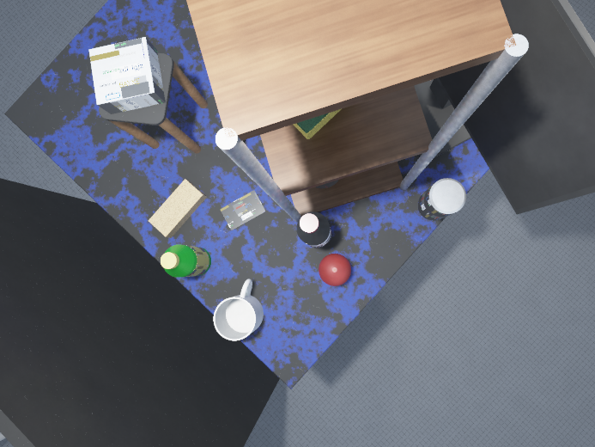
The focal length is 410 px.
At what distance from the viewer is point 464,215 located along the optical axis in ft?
5.275

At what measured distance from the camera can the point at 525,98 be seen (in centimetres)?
56.0

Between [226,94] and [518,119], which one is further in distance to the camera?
[518,119]

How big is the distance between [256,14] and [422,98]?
61.8cm

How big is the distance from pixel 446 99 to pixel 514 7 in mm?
326

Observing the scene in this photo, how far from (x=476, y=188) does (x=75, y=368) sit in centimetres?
147.8

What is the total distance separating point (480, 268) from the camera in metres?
1.581

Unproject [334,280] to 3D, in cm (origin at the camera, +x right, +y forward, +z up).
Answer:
(7.4, 80.1, -11.3)

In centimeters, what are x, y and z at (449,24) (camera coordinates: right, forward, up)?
(11.8, 31.7, 15.4)

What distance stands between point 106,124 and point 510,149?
0.838m

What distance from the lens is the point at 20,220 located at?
39.27 inches

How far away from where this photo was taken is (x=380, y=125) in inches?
23.20

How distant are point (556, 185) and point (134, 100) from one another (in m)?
0.678

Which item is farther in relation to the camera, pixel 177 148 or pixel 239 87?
pixel 177 148

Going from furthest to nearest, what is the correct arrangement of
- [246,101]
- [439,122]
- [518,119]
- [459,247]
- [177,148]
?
[459,247] → [177,148] → [439,122] → [518,119] → [246,101]

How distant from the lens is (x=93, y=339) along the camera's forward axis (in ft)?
2.647

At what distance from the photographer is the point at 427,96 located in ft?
2.838

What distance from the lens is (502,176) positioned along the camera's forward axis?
72.9 centimetres

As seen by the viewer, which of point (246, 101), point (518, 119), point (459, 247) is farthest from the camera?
point (459, 247)

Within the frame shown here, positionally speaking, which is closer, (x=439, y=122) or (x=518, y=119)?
(x=518, y=119)

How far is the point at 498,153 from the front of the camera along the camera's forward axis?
0.704 meters

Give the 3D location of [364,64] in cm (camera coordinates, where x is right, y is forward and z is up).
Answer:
(5.3, 32.1, 12.4)

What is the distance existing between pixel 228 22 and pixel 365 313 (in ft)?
4.643
